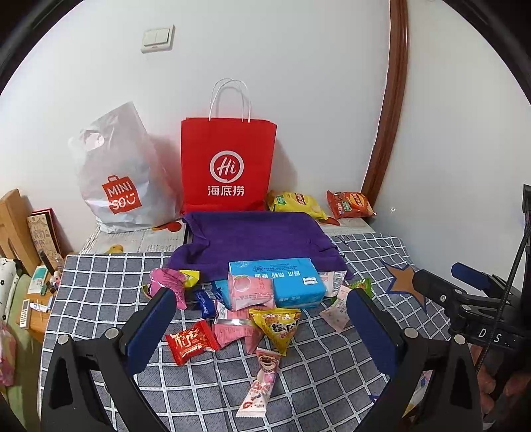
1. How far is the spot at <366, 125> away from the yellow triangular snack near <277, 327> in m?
0.731 m
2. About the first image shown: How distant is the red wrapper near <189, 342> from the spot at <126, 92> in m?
0.608 m
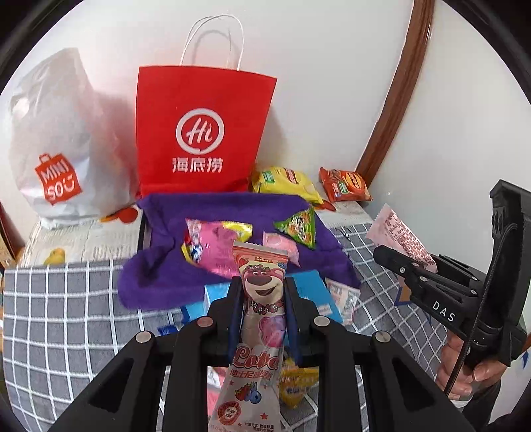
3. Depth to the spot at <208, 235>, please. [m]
0.257 m
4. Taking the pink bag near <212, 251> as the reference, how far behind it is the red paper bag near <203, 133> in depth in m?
0.058 m
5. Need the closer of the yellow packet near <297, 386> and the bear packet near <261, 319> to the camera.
the bear packet
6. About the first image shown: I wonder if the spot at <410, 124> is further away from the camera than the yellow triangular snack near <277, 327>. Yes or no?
yes
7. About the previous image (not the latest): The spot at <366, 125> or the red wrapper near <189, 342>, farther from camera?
the spot at <366, 125>
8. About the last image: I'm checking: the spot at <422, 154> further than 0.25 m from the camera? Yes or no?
yes
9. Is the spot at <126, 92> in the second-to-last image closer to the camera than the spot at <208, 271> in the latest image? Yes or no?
no
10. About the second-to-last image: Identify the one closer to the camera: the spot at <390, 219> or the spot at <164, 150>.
the spot at <164, 150>
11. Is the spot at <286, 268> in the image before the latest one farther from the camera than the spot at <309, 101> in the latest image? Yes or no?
no
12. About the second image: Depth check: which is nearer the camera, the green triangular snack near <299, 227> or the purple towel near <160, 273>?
the purple towel
